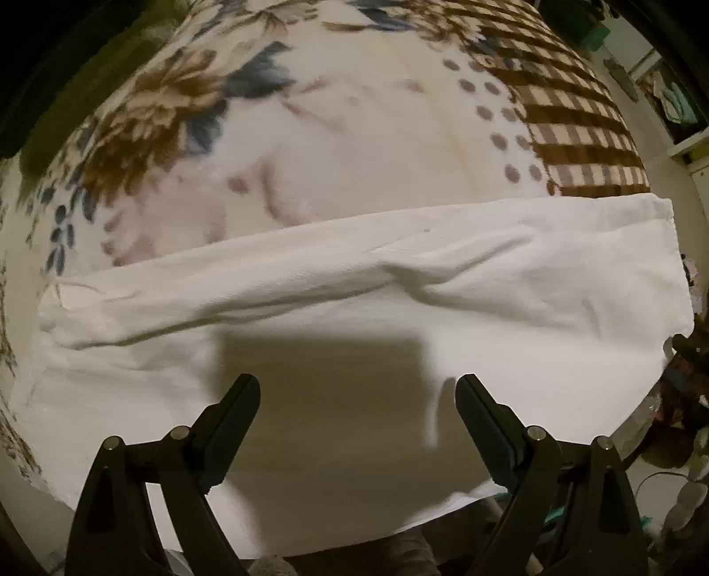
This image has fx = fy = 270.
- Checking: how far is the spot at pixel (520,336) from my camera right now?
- I'd say 12cm.
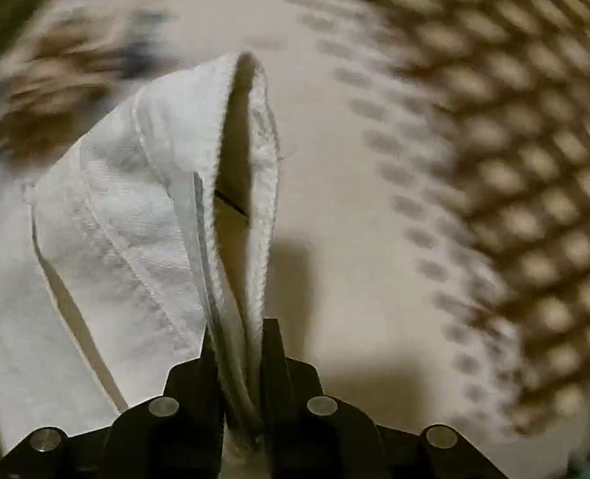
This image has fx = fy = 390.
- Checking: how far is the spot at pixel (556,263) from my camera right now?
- I'd say 21cm.
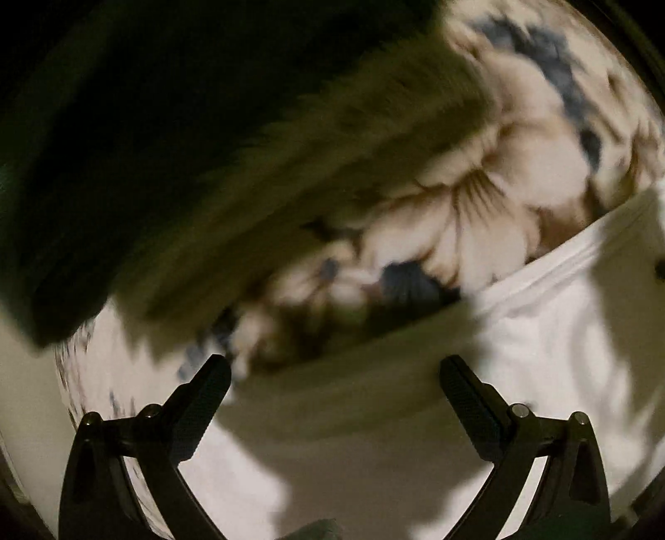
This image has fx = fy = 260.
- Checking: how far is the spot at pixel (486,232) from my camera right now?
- I'd say 10cm.
